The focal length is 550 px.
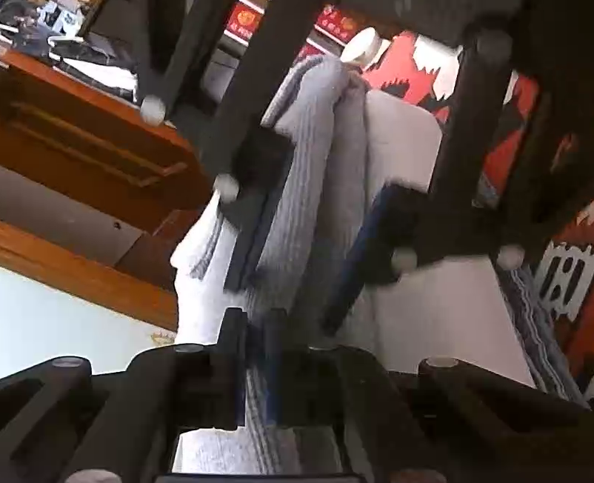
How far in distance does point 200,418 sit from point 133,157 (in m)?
1.861

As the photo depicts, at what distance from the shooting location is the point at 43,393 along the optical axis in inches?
3.12

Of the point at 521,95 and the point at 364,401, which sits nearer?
the point at 364,401

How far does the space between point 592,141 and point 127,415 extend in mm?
142

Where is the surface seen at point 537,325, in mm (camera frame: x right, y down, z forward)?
(94, 34, 201)

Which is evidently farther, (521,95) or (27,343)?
(27,343)

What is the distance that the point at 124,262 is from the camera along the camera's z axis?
2.740m

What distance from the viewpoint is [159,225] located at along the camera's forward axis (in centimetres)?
247.7

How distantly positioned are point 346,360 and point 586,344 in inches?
5.73

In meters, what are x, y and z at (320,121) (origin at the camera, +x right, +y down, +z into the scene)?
(0.010, -0.051, 0.232)

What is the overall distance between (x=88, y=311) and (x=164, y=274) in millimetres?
1049

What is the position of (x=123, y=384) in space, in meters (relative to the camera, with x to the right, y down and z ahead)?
(-0.029, 0.025, 0.089)

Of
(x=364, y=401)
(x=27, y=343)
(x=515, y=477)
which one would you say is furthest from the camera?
(x=27, y=343)

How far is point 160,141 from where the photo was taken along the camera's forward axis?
1.573m

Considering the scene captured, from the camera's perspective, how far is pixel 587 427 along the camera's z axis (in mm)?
71

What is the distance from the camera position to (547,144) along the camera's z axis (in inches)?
5.91

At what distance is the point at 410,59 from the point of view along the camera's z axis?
37.9 cm

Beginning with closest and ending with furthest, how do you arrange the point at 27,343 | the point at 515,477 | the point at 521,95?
the point at 515,477, the point at 521,95, the point at 27,343

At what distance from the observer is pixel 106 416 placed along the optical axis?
76mm

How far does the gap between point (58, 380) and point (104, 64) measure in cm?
145.6

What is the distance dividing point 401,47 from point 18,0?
1.651m

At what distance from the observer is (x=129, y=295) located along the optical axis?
128.2 centimetres
